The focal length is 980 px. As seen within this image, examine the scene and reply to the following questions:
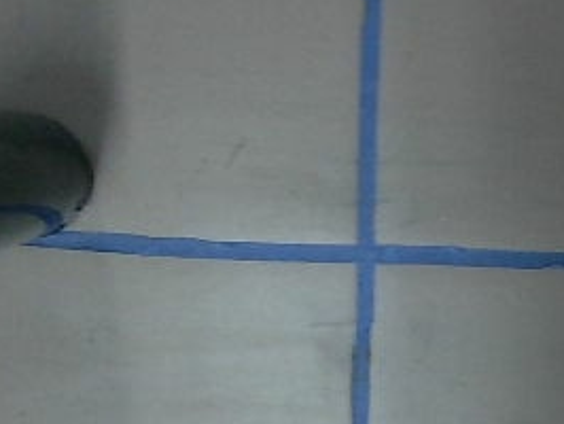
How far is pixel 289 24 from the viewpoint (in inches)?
20.54

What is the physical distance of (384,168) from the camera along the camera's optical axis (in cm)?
52.1

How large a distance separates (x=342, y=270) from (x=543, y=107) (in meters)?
0.14

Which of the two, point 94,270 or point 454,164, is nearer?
point 454,164

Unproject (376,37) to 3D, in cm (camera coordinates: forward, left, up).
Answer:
(51.6, -4.9, 9.1)

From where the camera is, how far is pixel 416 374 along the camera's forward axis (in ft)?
1.73

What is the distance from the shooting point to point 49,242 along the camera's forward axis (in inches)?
21.72

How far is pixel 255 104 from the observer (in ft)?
1.73

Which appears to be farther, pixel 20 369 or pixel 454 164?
pixel 20 369

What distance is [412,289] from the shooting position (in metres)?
0.53

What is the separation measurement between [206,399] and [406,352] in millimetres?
113

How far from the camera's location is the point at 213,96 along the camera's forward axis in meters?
0.53

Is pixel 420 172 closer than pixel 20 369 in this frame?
Yes

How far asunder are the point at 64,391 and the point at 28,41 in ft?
0.62

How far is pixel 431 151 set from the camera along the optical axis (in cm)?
51.7

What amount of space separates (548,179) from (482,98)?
55 millimetres

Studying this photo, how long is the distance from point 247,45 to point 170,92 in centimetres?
4.7

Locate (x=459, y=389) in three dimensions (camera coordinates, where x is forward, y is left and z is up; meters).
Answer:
(0.526, -0.096, -0.097)

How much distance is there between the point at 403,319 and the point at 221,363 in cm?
10.3

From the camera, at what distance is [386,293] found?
527mm

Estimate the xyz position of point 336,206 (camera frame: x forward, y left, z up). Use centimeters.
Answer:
(52.7, -2.9, 0.3)
